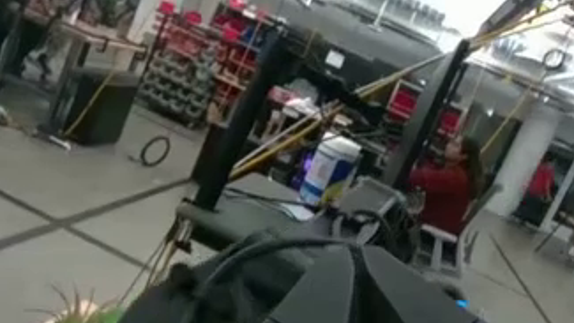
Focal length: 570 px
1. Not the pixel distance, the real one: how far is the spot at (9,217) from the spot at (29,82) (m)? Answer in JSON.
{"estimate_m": 1.93}
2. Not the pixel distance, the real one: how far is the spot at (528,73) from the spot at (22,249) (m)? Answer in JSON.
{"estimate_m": 3.81}
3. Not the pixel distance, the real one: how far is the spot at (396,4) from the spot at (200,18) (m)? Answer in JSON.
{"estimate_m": 1.65}
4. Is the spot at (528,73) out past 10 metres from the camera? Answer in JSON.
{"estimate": false}
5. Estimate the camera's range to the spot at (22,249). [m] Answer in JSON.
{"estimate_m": 2.46}
